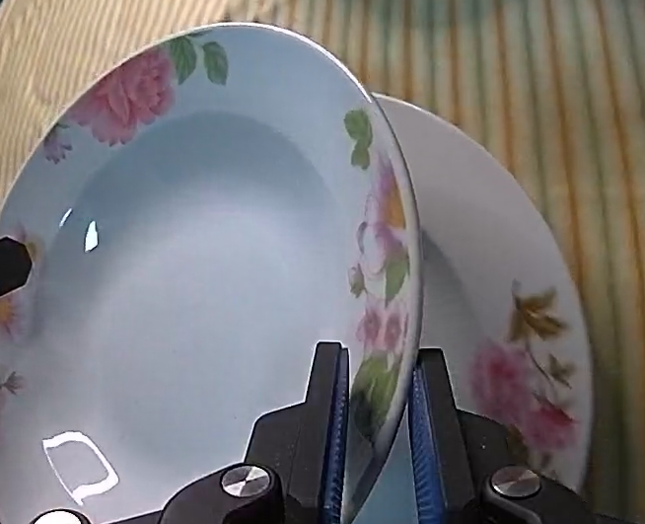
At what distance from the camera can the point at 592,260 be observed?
17.4 centimetres

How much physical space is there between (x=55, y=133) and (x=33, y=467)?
11.9 cm

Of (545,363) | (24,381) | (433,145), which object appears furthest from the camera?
(24,381)

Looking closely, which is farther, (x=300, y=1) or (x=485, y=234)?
(x=300, y=1)

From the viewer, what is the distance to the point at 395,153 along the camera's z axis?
0.129 meters

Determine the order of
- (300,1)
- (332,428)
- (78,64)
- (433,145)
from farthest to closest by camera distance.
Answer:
(78,64) > (300,1) > (433,145) > (332,428)

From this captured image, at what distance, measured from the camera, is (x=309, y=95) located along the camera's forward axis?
0.158 metres

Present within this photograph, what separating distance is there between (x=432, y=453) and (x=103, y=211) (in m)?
0.164

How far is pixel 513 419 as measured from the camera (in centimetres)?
15.1

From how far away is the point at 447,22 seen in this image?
216 mm

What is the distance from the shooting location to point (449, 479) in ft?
0.267

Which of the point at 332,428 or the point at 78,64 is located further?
the point at 78,64

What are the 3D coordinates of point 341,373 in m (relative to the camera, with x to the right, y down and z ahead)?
(0.003, 0.021, 0.115)

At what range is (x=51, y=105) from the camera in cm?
33.9

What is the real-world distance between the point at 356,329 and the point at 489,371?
4.3 centimetres

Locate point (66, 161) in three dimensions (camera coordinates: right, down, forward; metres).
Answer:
(-0.095, -0.036, 0.211)

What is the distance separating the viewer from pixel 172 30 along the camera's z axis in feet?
0.958

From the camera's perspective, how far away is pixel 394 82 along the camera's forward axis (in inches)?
8.76

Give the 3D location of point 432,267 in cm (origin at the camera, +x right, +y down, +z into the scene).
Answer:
(3.1, 0.2, 17.2)

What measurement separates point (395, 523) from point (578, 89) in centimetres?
14.9

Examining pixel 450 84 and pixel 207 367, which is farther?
pixel 450 84

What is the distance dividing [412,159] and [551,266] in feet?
0.176

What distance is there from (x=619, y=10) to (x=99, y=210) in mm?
201
